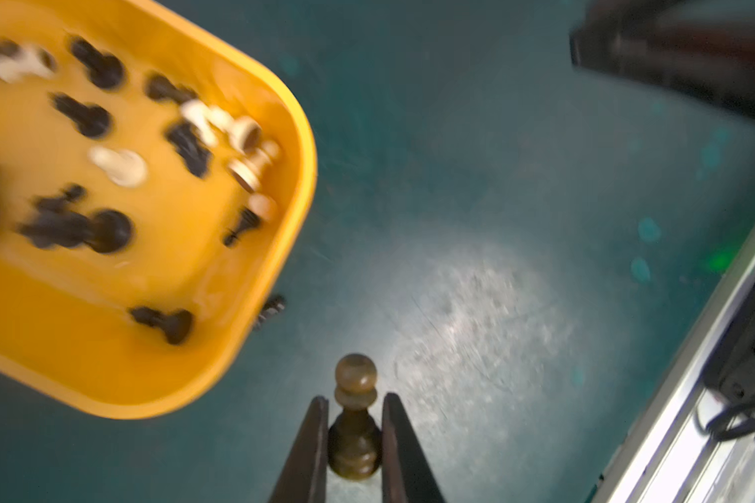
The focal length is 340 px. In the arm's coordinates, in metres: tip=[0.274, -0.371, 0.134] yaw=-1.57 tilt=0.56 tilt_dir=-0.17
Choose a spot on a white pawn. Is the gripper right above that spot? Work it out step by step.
White pawn: pixel (123, 165)
Spot straight below the gripper: (354, 421)
Gap right in the image ≈ -0.126 m
Gap up in the image ≈ 0.095 m
Image right, in the arm's axes = (cos(yaw), sin(yaw)) = (cos(-1.57), sin(-1.57)) = (0.001, -1.000)
Image up, in the arm's axes = (-sin(yaw), cos(yaw)) = (1.000, 0.001)
Move = gap right × image right + gap up × image up = -0.126 × (0.001, -1.000) + 0.095 × (1.000, 0.001) = (0.095, 0.126) m
New position = tip + move = (0.274, -0.371) + (0.095, 0.126) = (0.369, -0.245) m
Length of the move = √(0.095² + 0.126²) = 0.158 m
Lined up (within 0.02 m)? 0.158 ≥ 0.02, so no
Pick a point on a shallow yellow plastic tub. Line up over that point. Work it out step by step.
Shallow yellow plastic tub: pixel (24, 307)
Spot straight below the gripper: (354, 421)
Gap right in the image ≈ -0.162 m
Gap up in the image ≈ 0.020 m
Image right, in the arm's axes = (cos(yaw), sin(yaw)) = (cos(-1.57), sin(-1.57)) = (0.001, -1.000)
Image up, in the arm's axes = (-sin(yaw), cos(yaw)) = (1.000, 0.001)
Move = gap right × image right + gap up × image up = -0.162 × (0.001, -1.000) + 0.020 × (1.000, 0.001) = (0.020, 0.162) m
New position = tip + move = (0.274, -0.371) + (0.020, 0.162) = (0.294, -0.209) m
Length of the move = √(0.020² + 0.162²) = 0.163 m
Lined up already (within 0.02 m)? 0.163 ≥ 0.02, so no
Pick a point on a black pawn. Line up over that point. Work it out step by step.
Black pawn: pixel (107, 72)
Spot straight below the gripper: (354, 421)
Gap right in the image ≈ -0.139 m
Gap up in the image ≈ 0.149 m
Image right, in the arm's axes = (cos(yaw), sin(yaw)) = (cos(-1.57), sin(-1.57)) = (0.001, -1.000)
Image up, in the arm's axes = (-sin(yaw), cos(yaw)) = (1.000, 0.001)
Move = gap right × image right + gap up × image up = -0.139 × (0.001, -1.000) + 0.149 × (1.000, 0.001) = (0.149, 0.139) m
New position = tip + move = (0.274, -0.371) + (0.149, 0.139) = (0.423, -0.232) m
Length of the move = √(0.149² + 0.139²) = 0.204 m
Lined up already (within 0.02 m)? 0.204 ≥ 0.02, so no
